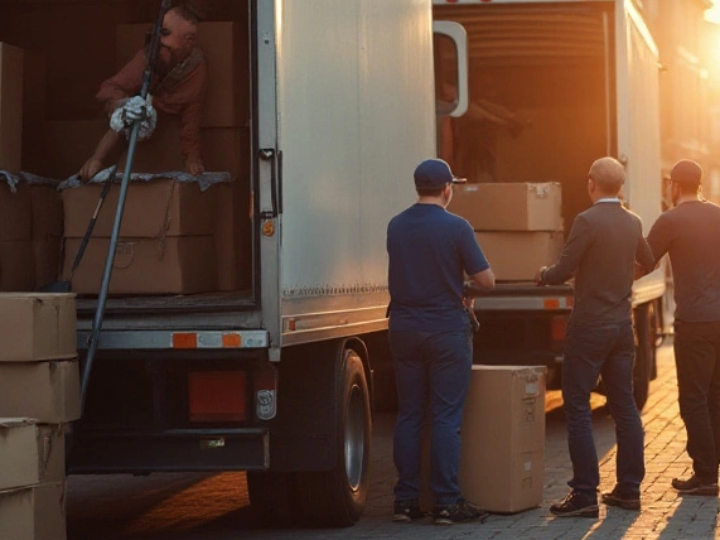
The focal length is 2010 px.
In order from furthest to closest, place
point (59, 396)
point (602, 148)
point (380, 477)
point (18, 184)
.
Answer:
point (602, 148)
point (380, 477)
point (18, 184)
point (59, 396)

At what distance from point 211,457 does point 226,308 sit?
0.68 m

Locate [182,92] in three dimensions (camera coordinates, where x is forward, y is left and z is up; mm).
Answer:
(10207, 903, 900)

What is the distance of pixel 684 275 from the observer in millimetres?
11305

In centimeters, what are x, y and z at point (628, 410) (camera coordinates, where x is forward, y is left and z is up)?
(1087, -146, -76)

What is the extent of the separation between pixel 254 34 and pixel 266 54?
0.11m

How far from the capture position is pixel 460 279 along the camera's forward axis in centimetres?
1053

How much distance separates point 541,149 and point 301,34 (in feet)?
27.2

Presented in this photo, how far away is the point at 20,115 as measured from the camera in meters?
10.1

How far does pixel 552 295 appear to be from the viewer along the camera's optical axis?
49.5ft

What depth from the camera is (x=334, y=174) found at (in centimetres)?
1015

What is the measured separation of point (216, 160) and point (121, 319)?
4.99 feet

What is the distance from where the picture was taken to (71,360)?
28.1ft

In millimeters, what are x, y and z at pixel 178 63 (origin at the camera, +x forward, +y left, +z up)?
(10298, 931, 1057)

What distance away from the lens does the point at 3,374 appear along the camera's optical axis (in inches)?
327

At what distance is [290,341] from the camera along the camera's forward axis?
30.0ft

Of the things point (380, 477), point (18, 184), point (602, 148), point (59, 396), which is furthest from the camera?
point (602, 148)

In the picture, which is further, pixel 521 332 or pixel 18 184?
pixel 521 332

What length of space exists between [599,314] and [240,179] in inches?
82.0

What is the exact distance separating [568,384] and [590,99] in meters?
6.73

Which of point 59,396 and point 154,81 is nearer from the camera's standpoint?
point 59,396

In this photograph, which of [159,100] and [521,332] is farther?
[521,332]

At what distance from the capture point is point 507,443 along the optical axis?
10.8m
